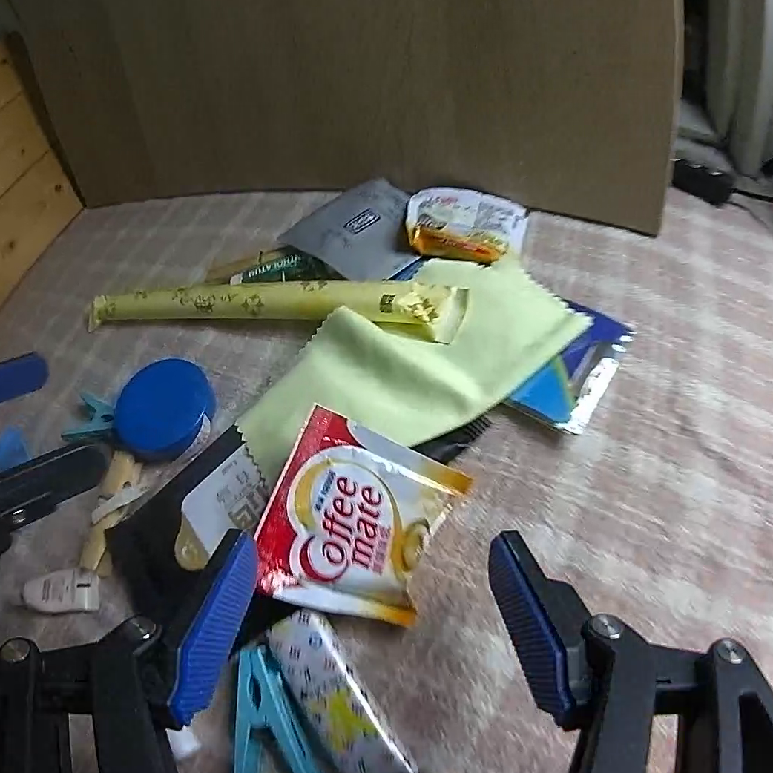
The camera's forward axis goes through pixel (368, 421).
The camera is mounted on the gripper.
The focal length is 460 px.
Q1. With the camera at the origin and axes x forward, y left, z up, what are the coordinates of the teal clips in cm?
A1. [12.1, 3.3, -9.3]

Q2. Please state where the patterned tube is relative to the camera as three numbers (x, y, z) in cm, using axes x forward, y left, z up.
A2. [11.8, 0.7, -8.9]

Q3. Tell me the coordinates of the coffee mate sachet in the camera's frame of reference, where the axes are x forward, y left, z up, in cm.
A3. [14.2, 0.2, -3.4]

